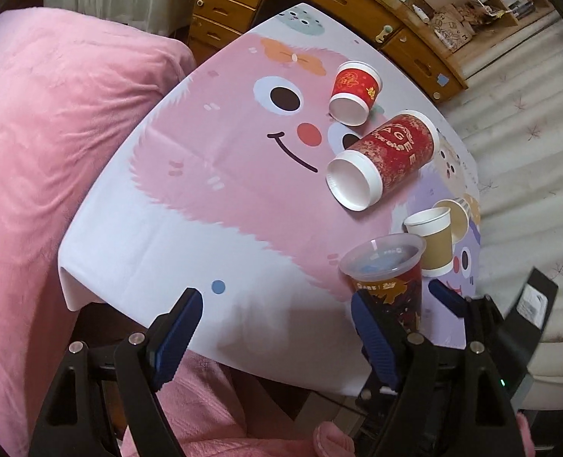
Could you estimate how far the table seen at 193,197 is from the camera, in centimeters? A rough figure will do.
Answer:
21 centimeters.
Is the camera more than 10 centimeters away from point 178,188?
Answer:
Yes.
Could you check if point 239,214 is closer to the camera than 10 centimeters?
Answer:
No.
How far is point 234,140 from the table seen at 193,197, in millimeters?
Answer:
77 millimeters.
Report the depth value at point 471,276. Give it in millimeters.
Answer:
400 millimeters.
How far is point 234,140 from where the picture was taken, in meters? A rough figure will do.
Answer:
0.24 meters.
